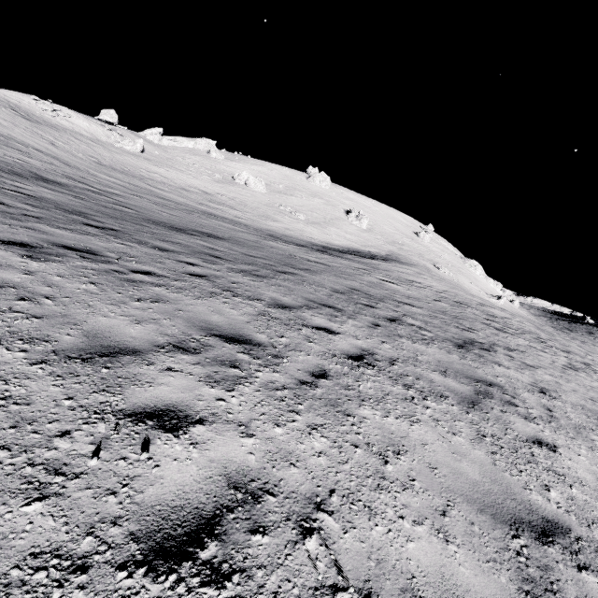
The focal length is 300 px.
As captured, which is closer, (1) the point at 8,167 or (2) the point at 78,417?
(2) the point at 78,417

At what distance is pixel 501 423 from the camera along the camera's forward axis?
5.04 meters

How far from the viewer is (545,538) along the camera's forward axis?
2.97m

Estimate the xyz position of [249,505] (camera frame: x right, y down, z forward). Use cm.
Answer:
(-37, 154, 223)

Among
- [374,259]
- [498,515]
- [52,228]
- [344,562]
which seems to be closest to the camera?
[344,562]

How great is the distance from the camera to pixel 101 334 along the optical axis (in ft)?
11.5

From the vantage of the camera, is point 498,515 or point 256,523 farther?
point 498,515

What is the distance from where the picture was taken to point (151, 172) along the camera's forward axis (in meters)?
43.9

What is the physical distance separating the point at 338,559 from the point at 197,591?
97 cm

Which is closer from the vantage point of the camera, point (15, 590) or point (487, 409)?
point (15, 590)

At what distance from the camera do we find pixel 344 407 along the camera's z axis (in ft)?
12.6

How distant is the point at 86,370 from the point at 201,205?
123 feet

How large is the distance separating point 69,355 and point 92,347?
25cm

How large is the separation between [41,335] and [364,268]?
2032cm

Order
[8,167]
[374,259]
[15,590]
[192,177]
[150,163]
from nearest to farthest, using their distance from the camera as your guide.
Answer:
1. [15,590]
2. [8,167]
3. [374,259]
4. [150,163]
5. [192,177]

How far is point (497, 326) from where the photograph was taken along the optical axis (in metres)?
16.0

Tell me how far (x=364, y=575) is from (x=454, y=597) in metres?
0.70

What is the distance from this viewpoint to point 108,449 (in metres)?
2.25

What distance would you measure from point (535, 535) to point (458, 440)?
1.20 m

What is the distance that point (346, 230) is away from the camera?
60031 millimetres

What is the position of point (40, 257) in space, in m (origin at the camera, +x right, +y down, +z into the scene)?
(-4.39, -0.71, 5.08)

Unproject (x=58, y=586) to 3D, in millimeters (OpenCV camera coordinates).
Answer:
(-1213, 1449, 1508)

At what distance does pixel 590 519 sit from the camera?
3.52 metres
